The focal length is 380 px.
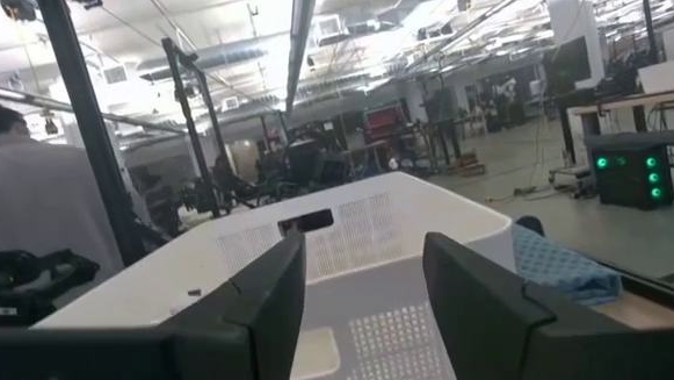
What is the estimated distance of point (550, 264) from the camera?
53.2cm

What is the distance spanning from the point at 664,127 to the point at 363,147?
3.27m

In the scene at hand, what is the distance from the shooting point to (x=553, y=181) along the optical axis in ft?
14.03

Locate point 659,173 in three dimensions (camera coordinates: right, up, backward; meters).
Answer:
(2.586, 0.131, -2.993)

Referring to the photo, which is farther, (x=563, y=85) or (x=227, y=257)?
(x=563, y=85)

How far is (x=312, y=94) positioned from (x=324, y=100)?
7.18 inches

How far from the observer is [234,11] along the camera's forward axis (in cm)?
449.9

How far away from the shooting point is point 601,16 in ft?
13.53

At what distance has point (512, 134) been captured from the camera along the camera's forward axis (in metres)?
5.11

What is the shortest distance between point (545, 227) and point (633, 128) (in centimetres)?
137.6

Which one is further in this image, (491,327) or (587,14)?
(587,14)

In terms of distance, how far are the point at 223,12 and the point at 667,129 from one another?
15.178 ft

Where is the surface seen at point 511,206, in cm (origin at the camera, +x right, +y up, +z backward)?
(189.6, -17.5, -409.1)

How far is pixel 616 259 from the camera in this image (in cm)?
241.3

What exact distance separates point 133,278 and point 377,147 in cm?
516.1

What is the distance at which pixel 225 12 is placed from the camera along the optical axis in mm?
4484

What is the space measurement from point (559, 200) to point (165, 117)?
15.252 feet

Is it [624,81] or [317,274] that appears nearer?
[317,274]

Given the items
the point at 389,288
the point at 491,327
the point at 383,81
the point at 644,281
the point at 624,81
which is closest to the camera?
the point at 491,327

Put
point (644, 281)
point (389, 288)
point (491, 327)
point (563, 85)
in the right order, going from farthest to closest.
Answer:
1. point (563, 85)
2. point (644, 281)
3. point (389, 288)
4. point (491, 327)

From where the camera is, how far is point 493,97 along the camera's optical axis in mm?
5163

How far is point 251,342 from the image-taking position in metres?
0.06

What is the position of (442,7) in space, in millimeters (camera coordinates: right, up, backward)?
(1476, 2549, -5211)
